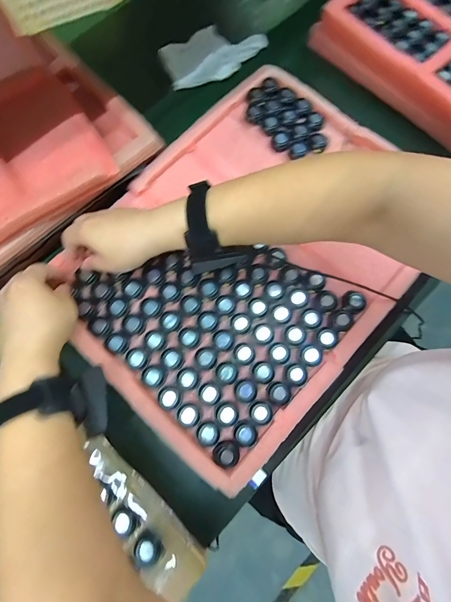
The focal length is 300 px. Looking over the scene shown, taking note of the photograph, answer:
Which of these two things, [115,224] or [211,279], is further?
[211,279]

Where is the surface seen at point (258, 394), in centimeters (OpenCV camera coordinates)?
(4.1, 11.5, 36.9)

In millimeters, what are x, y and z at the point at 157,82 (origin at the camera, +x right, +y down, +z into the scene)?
(-178, -573, 791)

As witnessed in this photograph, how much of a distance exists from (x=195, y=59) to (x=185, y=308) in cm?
43.8

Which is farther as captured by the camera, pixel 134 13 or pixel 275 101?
pixel 134 13

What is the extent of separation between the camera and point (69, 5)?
0.239 metres

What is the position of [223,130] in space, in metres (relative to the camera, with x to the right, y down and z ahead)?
(-0.003, -0.255, 0.451)

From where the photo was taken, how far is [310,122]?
45.4 cm

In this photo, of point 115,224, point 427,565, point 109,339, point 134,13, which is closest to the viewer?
point 427,565

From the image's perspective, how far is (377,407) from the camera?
11.41 inches

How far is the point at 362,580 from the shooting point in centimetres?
20.2

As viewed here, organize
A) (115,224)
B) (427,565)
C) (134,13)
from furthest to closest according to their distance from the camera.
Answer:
(134,13) > (115,224) > (427,565)

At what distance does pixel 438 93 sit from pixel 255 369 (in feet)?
1.525

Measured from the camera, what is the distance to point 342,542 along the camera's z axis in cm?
23.2

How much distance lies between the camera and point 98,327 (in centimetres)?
37.4

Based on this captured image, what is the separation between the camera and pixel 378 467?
252 mm

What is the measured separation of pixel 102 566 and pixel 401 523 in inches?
8.21

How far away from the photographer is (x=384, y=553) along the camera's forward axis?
21.1 cm

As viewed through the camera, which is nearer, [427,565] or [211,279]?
[427,565]

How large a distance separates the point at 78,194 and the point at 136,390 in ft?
0.797

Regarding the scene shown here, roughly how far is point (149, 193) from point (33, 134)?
0.148m

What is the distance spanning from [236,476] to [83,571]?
17.8 centimetres

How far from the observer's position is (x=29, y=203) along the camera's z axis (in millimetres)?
341
